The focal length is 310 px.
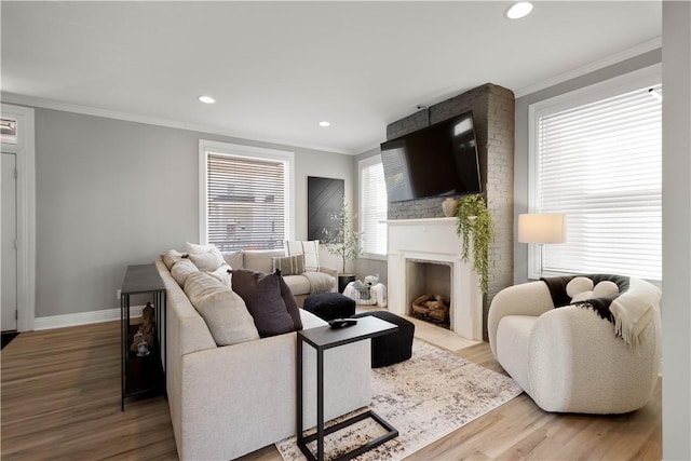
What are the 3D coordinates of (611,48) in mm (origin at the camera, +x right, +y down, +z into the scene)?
(2186, -1499, 2506)

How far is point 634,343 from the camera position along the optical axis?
1.84m

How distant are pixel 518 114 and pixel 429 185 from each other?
119cm

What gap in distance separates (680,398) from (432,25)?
2389mm

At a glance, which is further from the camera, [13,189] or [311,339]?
[13,189]

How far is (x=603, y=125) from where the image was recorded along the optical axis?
275 cm

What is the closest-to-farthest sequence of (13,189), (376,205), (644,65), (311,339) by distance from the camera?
(311,339) → (644,65) → (13,189) → (376,205)

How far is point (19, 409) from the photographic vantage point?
79.0 inches

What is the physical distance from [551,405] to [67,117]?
18.0 ft

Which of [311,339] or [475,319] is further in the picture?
[475,319]

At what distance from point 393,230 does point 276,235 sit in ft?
6.71

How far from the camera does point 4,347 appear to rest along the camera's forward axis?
3.02m

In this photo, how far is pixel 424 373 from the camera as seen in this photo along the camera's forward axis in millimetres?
2482

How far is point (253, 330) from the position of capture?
1.65m

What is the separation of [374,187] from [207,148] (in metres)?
2.76

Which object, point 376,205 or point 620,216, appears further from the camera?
point 376,205

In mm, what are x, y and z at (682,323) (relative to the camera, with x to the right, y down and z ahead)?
(1021, 281, 923)

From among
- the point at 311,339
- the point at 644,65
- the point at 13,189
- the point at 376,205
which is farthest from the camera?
the point at 376,205

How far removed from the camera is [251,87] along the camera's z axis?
3207mm

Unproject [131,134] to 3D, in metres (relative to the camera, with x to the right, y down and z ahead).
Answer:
(-2.78, -1.25, 3.96)

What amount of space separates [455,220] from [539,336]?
1.59 m

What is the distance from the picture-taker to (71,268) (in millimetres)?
3652

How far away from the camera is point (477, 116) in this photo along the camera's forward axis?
10.6 feet
